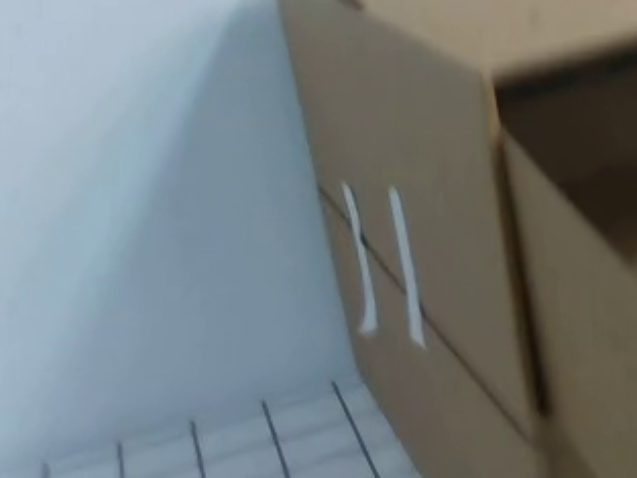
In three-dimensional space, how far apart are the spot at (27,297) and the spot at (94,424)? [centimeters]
9.4 cm
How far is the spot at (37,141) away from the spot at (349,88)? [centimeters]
21.6 cm
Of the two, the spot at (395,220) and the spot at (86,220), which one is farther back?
the spot at (86,220)
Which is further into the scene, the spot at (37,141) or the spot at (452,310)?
the spot at (37,141)
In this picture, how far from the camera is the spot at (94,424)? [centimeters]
75.4 cm
